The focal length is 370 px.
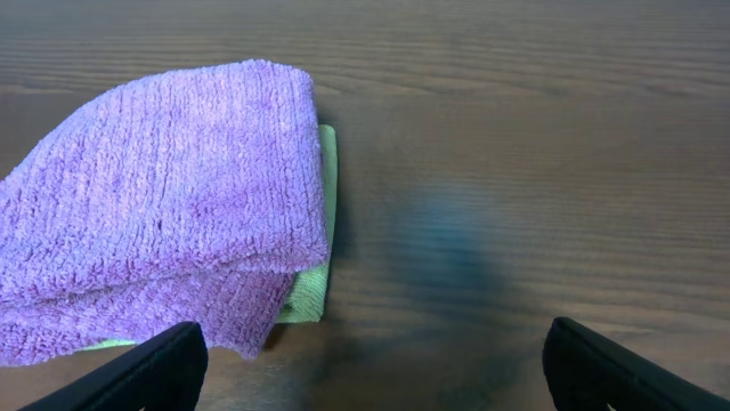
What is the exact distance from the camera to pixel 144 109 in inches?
7.91

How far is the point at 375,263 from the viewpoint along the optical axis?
211 mm

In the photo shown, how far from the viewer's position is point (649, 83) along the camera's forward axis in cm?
28.9

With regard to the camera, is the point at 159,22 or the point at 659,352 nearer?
the point at 659,352

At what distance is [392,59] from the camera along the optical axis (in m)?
0.314

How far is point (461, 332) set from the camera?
0.189 metres

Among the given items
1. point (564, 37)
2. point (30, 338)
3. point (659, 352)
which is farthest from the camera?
point (564, 37)

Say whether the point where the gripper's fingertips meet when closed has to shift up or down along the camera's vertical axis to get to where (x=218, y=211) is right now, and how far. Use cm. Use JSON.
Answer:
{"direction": "up", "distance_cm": 3.1}

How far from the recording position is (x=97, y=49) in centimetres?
33.5

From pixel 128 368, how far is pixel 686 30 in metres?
0.458

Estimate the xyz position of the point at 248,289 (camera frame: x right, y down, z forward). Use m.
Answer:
(-0.054, 0.037, 0.166)

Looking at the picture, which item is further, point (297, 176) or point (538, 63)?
point (538, 63)

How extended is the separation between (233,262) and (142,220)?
4.3cm

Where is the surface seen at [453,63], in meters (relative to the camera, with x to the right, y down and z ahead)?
(0.072, -0.120, 0.310)

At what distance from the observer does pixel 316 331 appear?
7.52 inches

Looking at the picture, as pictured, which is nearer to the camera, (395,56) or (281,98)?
(281,98)

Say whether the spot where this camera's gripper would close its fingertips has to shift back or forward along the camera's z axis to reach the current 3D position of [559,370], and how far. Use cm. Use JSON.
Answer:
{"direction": "back", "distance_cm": 1.9}

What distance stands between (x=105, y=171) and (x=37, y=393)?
4.41 inches

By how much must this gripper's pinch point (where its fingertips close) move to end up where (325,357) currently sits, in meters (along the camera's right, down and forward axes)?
(-0.020, 0.041, 0.088)

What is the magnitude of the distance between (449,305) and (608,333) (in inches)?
3.14

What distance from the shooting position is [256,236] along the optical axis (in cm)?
15.2

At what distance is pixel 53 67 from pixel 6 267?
26.6 cm

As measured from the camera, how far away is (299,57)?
320 millimetres

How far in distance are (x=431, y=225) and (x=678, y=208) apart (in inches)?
6.01

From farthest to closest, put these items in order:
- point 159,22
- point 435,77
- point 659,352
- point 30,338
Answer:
1. point 159,22
2. point 435,77
3. point 659,352
4. point 30,338

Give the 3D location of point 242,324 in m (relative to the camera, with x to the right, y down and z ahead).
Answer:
(-0.054, 0.051, 0.160)

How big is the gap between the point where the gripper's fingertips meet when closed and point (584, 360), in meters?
0.049
